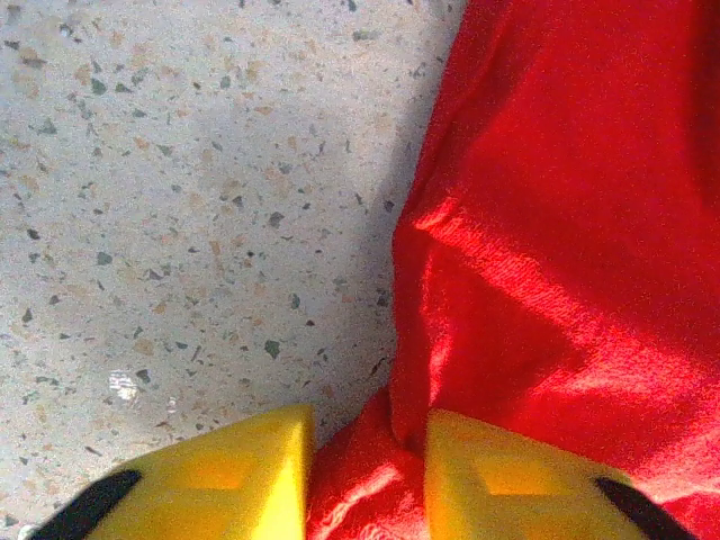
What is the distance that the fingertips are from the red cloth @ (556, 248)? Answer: 5.7 cm.
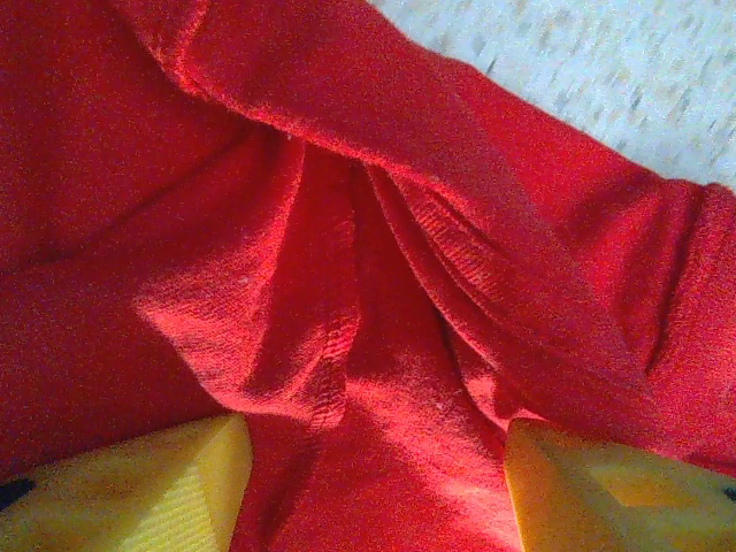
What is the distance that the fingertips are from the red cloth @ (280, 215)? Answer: 5.0 cm.
